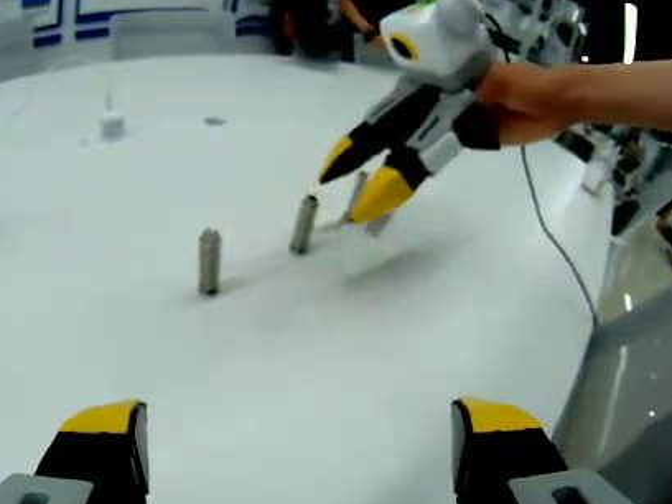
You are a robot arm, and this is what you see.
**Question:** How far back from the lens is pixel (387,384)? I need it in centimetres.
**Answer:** I'd estimate 23.7 centimetres.

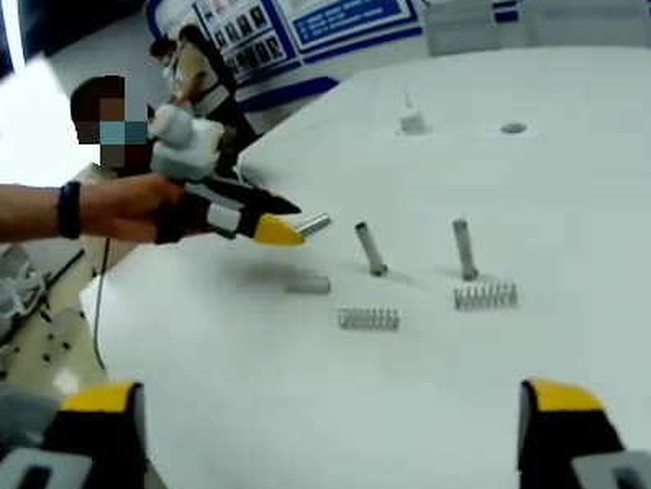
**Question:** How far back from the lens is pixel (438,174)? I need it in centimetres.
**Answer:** I'd estimate 42.0 centimetres.

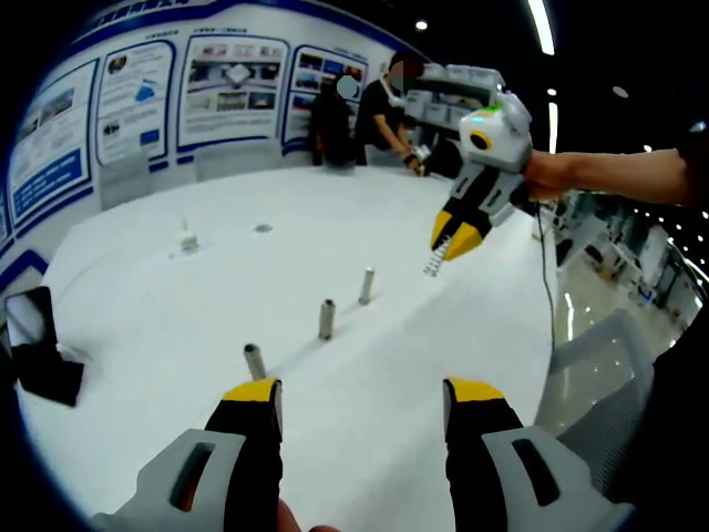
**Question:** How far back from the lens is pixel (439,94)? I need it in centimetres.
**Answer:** I'd estimate 288.0 centimetres.

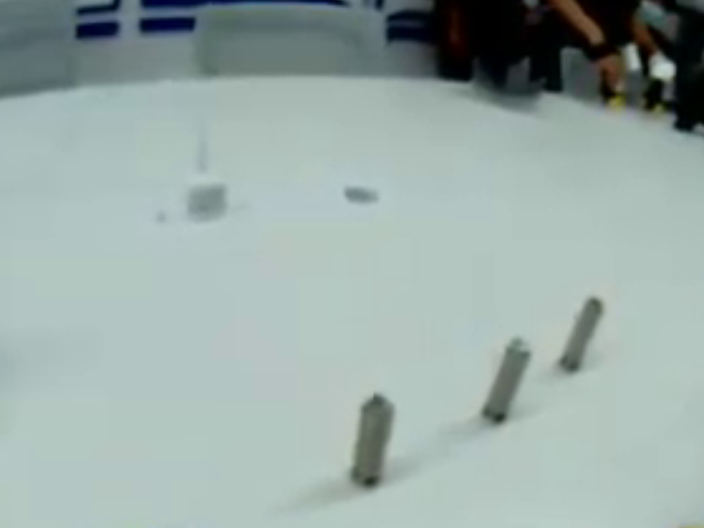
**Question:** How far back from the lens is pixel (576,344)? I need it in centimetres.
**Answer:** I'd estimate 35.0 centimetres.

